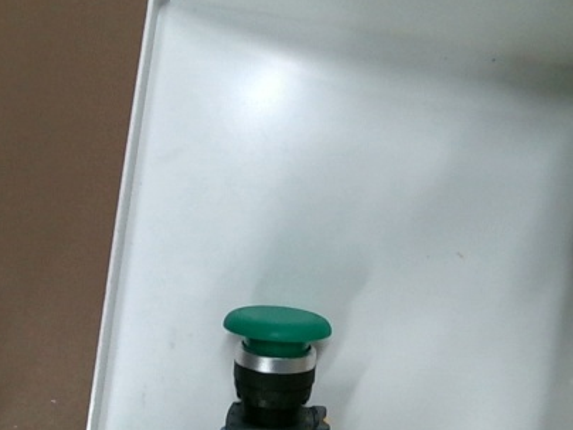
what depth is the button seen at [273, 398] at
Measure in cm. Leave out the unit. 18.1
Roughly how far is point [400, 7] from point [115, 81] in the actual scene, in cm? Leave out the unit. 16.8
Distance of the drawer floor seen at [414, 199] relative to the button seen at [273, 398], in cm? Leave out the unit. 9.3
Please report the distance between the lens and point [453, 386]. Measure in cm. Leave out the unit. 21.2
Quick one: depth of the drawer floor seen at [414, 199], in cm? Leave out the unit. 21.5
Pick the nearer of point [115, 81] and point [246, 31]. point [246, 31]
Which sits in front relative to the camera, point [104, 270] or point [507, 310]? point [507, 310]
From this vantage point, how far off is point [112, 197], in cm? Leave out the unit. 29.8
